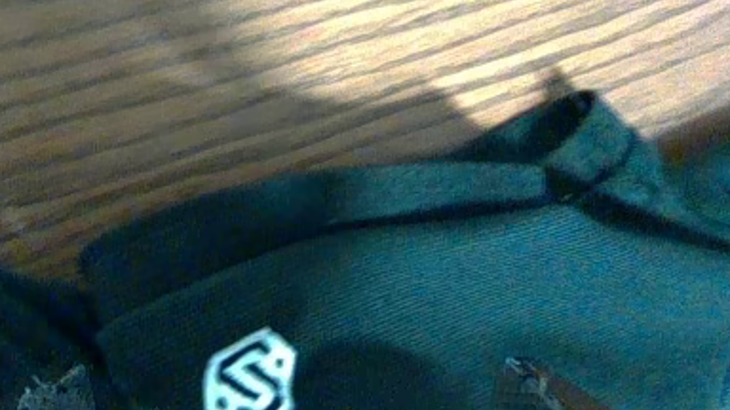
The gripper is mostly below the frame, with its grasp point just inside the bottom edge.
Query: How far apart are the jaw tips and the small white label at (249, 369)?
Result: 2.2 centimetres, roughly.
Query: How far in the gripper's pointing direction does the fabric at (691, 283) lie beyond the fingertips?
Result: 5.7 centimetres along the approach axis.
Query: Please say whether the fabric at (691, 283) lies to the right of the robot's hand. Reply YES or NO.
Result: YES
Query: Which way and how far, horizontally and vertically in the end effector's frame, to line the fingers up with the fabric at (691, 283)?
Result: Move 10.2 centimetres to the right and 2.2 centimetres down.
